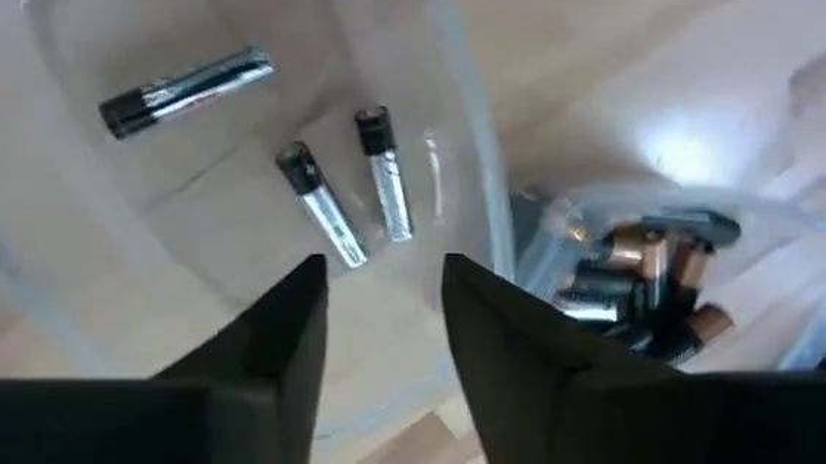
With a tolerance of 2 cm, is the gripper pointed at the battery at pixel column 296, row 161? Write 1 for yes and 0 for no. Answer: 0
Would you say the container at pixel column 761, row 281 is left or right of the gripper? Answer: right
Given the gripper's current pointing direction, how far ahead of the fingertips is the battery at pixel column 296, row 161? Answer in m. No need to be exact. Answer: 0.05 m
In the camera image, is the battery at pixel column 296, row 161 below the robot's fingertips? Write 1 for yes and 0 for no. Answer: 0
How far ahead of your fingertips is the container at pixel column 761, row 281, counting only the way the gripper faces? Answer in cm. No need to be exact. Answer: 13 cm
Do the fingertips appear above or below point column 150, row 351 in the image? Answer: above
